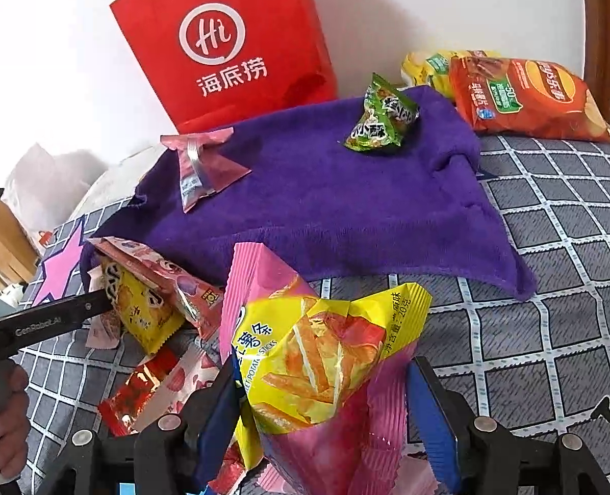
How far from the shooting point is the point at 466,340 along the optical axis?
0.480ft

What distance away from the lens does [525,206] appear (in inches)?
7.67

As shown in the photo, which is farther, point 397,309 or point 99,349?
point 99,349

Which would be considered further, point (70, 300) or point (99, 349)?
point (99, 349)

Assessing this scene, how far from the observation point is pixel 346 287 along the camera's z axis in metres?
0.20

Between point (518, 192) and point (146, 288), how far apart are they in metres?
0.29

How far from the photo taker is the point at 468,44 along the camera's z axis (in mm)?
367

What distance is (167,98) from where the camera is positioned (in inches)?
14.70

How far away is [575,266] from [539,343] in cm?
6.6

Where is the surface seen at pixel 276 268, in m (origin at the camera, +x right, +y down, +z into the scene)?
(-0.013, 0.009, 0.138)

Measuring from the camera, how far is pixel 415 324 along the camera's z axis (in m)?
0.11

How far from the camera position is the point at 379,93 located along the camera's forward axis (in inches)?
9.98

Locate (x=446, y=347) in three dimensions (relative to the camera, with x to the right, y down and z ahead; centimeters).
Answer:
(7.5, 5.2, 14.8)

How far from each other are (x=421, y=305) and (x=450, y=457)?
0.06 metres

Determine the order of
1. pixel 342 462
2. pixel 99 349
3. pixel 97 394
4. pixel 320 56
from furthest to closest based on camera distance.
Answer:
pixel 320 56 → pixel 99 349 → pixel 97 394 → pixel 342 462

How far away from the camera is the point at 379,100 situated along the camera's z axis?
0.26 m

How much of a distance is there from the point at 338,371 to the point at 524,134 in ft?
1.01
